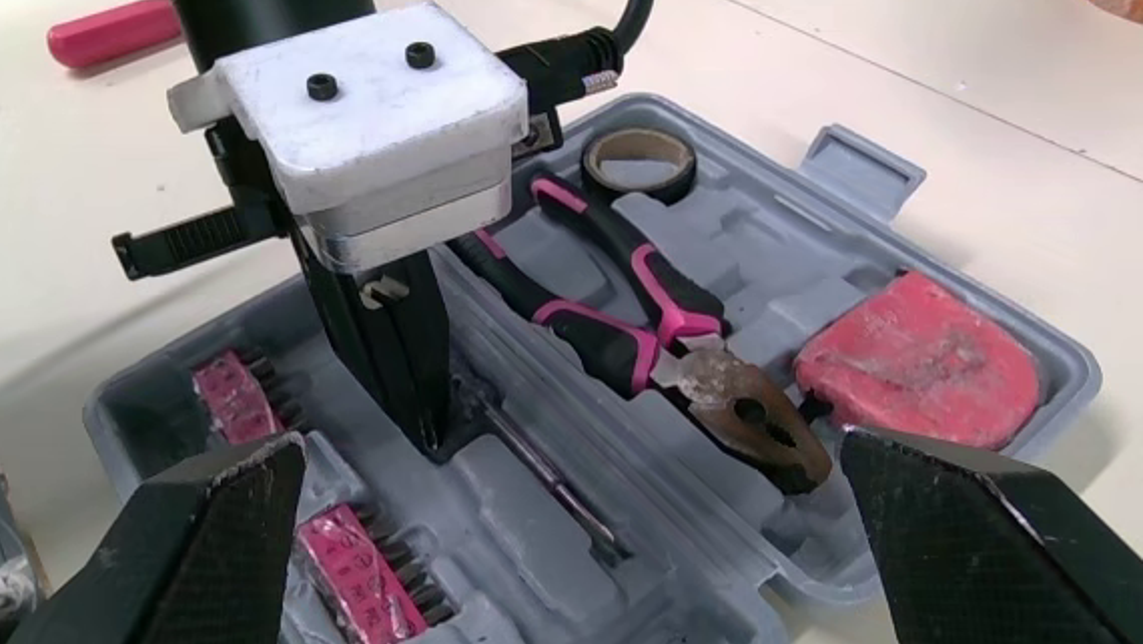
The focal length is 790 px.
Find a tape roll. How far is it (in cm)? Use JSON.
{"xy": [614, 159], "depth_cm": 31.0}
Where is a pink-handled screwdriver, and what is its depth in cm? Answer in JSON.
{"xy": [111, 35], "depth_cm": 41.7}
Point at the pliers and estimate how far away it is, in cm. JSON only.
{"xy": [726, 396], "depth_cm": 23.1}
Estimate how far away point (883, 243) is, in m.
0.257
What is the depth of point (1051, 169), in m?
0.289
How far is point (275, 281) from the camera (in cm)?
30.6
